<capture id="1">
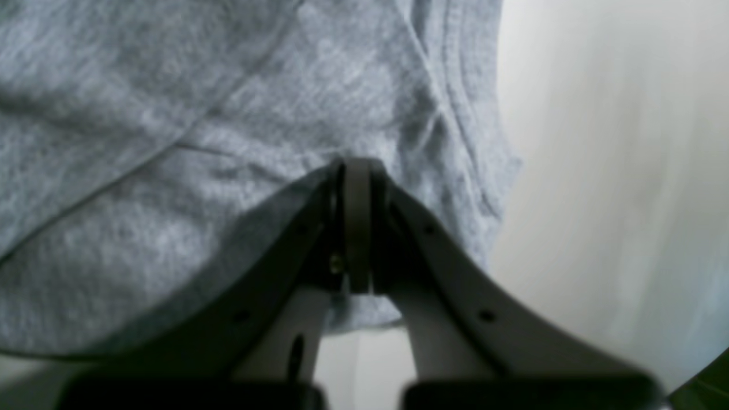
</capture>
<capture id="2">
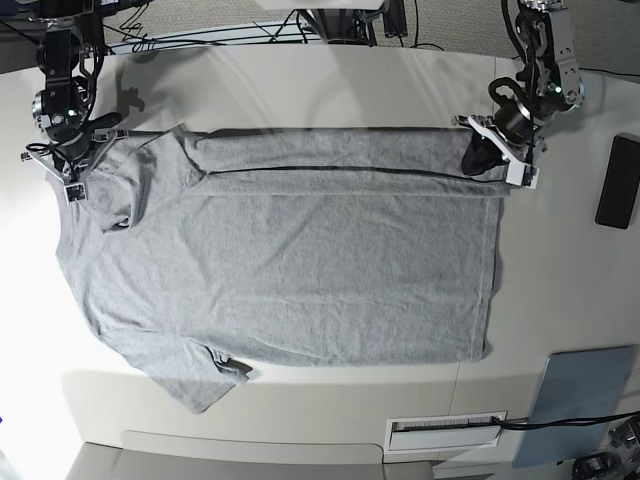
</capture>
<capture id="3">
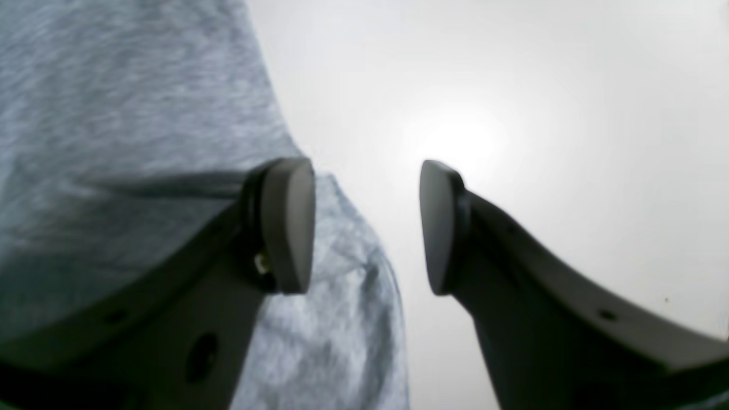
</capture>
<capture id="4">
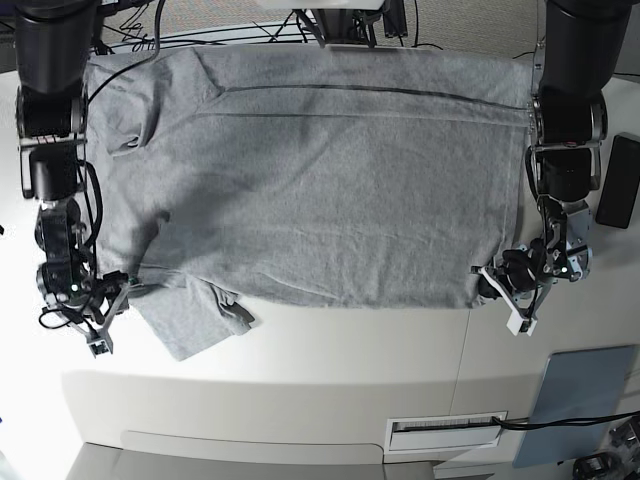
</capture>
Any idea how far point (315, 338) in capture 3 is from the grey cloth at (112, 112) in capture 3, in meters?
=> around 0.144 m
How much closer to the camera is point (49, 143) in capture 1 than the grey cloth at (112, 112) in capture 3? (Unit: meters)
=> 0.056 m
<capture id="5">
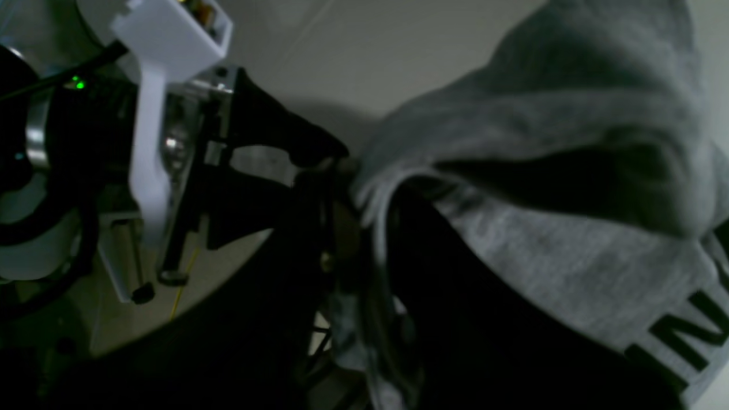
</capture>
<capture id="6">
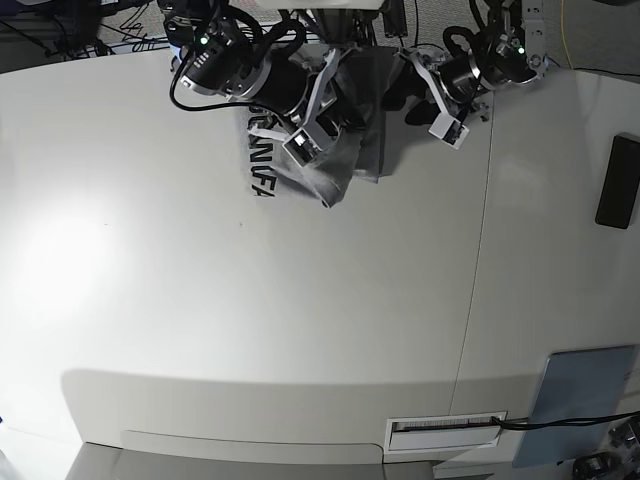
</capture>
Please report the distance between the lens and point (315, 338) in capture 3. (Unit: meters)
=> around 0.170 m
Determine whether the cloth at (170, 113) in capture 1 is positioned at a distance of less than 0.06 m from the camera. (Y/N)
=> N
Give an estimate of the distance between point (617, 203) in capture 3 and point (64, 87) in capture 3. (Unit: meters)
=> around 0.349 m
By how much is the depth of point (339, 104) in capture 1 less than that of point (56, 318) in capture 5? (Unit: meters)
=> 1.341 m
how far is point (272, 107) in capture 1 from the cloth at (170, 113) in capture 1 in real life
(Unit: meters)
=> around 0.029 m
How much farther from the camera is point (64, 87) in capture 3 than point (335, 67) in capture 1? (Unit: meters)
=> 0.029 m
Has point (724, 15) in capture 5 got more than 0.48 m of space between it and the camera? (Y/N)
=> N
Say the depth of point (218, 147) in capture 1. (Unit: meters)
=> around 0.099 m
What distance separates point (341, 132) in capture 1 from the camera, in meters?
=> around 0.109 m
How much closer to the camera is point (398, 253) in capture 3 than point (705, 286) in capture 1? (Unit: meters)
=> 0.069 m
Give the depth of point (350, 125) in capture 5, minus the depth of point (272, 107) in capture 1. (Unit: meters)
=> 0.183 m
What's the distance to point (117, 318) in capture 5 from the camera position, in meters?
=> around 1.347 m
